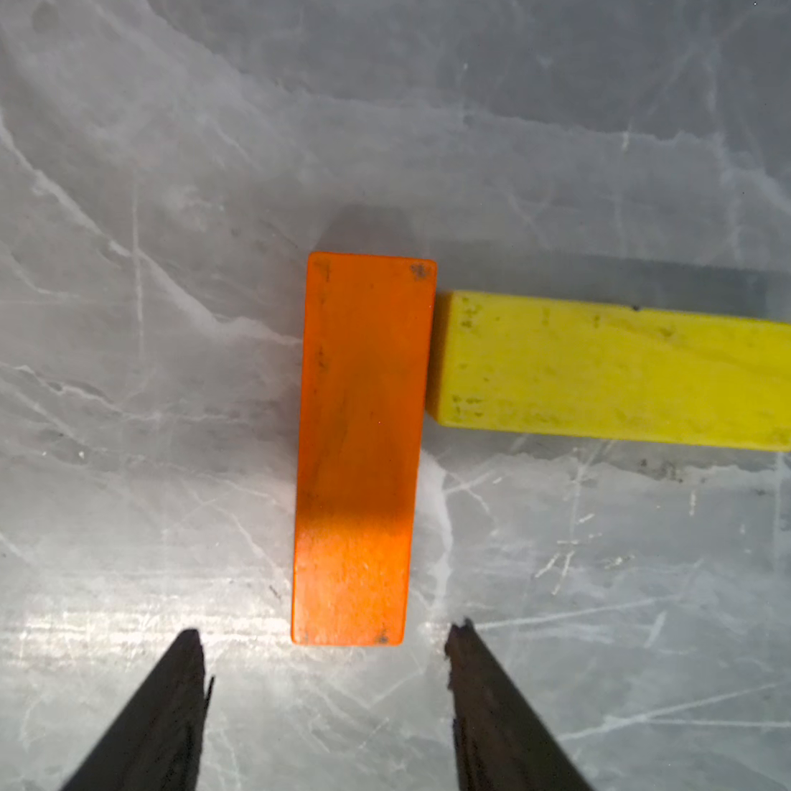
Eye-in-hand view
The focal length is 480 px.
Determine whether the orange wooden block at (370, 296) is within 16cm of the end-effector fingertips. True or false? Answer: True
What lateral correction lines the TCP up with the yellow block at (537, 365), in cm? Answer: Approximately 4.7cm to the right.
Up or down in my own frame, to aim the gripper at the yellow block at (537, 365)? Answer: Move up.
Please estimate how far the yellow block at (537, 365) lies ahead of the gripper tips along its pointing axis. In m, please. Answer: Still 0.039m.
